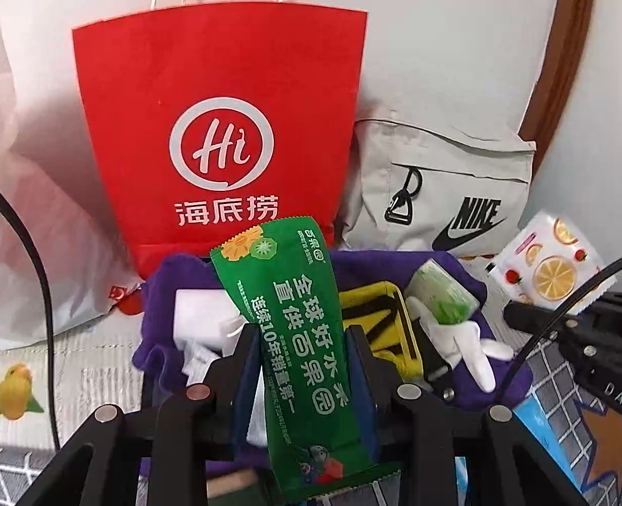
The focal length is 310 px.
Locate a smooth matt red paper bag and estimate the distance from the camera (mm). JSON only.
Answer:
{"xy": [220, 126], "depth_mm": 217}

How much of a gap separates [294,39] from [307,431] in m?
0.23

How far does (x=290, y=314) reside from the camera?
12.0 centimetres

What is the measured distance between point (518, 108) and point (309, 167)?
1.702ft

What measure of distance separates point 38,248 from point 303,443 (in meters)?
0.24

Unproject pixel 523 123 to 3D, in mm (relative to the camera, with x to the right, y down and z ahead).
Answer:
(450, -272, 499)

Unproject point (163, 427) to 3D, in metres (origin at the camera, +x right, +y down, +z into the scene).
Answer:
(-0.035, 0.041, 0.059)

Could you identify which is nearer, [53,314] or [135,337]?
[53,314]

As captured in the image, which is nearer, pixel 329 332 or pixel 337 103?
pixel 329 332

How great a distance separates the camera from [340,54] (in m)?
0.20

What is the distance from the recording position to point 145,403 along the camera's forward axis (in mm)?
190

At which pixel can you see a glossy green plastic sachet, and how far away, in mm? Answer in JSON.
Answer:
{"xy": [302, 349], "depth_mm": 114}

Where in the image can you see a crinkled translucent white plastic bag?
(25,198)

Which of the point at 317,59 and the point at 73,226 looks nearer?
the point at 317,59

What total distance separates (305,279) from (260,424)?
0.455ft

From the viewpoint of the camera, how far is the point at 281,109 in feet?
0.72

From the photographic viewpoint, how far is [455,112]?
35.6cm

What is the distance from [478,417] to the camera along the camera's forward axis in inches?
2.69

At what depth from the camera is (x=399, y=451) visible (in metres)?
0.06

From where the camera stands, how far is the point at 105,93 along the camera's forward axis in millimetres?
170
